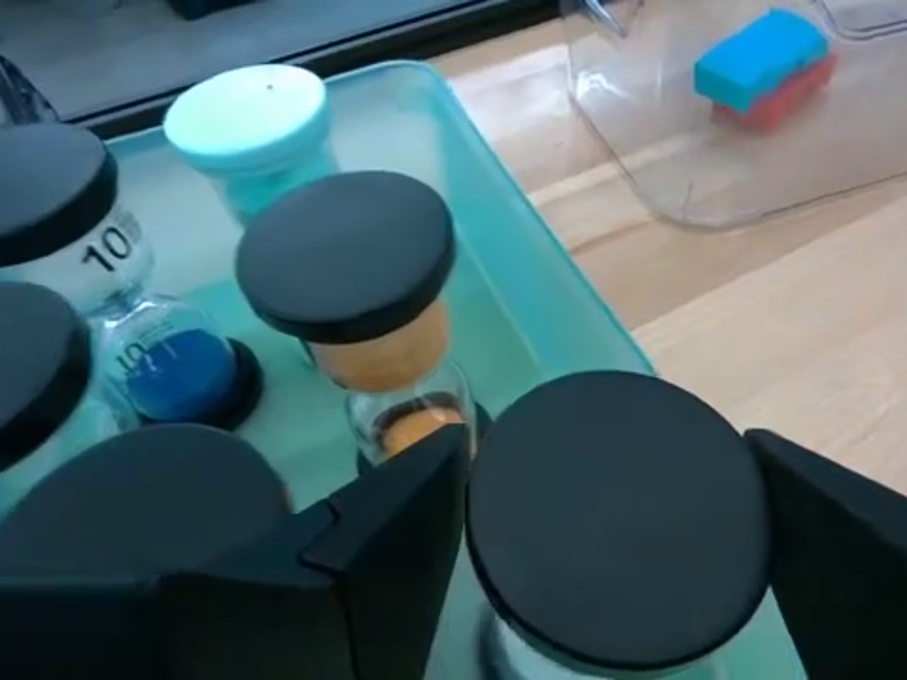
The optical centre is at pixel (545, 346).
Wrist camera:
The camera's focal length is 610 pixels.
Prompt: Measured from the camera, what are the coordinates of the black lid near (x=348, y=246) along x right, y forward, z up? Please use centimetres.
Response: (-4.2, 13.0, 2.1)

